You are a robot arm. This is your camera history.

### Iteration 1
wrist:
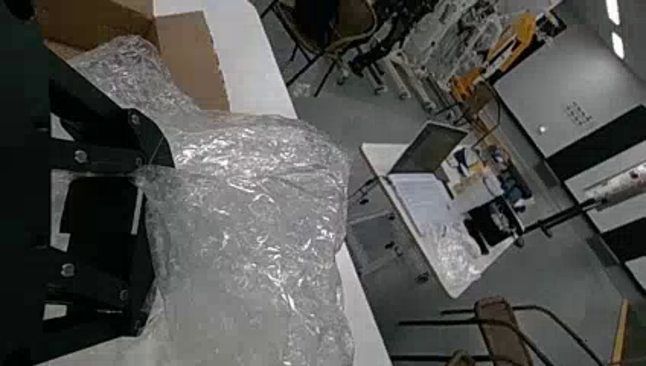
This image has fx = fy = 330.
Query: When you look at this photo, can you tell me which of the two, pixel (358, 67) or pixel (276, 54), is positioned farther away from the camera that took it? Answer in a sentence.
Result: Pixel (358, 67) is the farther one.
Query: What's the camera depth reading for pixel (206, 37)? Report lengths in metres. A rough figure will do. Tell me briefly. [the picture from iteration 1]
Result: About 0.5 meters from the camera.

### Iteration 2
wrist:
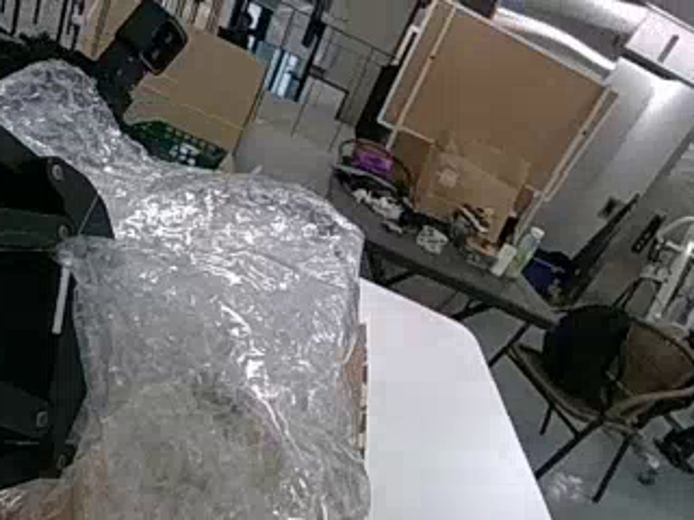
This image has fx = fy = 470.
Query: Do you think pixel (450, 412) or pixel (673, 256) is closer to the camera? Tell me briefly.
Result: Going with pixel (450, 412).
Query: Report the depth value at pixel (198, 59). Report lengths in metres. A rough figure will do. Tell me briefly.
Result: Looks like 2.9 meters.
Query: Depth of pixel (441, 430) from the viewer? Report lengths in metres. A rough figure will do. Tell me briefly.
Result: Around 0.6 meters.
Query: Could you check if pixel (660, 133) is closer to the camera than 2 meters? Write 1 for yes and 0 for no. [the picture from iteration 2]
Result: 0
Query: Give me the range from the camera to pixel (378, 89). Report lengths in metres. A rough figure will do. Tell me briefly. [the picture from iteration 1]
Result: Looks like 3.5 meters.
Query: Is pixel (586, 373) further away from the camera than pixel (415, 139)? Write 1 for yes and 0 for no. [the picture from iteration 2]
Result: 0
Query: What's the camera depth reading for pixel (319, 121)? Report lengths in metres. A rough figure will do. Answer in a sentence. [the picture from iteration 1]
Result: The camera is 2.6 meters from pixel (319, 121).
